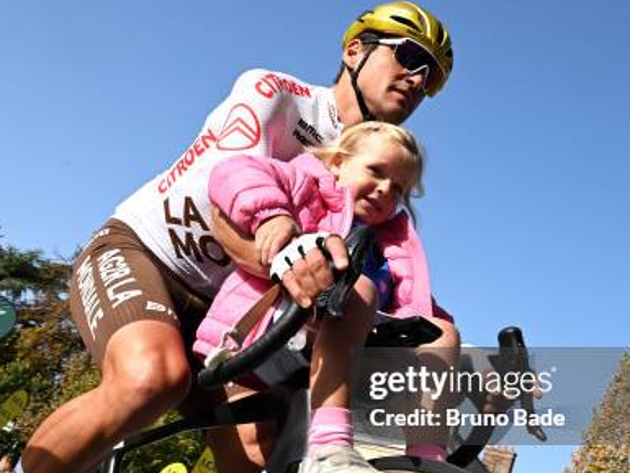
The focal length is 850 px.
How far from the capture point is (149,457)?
66.4 feet

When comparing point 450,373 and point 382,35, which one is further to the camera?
point 382,35

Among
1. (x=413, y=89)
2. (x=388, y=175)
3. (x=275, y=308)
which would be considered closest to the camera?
(x=275, y=308)

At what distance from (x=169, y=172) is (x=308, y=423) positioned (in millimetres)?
1038

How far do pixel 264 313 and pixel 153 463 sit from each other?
19.6 m

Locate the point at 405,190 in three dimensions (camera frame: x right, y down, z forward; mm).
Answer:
(249, -126, 2403)

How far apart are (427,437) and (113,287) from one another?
98 centimetres

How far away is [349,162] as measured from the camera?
93.3 inches

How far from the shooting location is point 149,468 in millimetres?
19076

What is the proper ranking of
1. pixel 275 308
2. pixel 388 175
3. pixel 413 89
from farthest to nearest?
pixel 413 89, pixel 388 175, pixel 275 308

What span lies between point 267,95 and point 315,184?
458 mm

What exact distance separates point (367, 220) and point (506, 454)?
0.71 meters

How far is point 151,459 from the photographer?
2091cm

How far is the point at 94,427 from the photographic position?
2165 mm

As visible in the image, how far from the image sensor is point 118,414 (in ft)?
6.94

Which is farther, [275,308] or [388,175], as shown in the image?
[388,175]

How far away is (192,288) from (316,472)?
1039mm

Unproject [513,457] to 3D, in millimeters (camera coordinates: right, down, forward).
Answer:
(503, 562, 2182)

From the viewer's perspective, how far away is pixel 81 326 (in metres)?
2.56

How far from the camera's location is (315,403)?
190 cm

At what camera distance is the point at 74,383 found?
30979 mm

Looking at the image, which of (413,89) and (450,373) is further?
(413,89)

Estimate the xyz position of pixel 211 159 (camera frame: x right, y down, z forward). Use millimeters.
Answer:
(-302, -224, 2492)
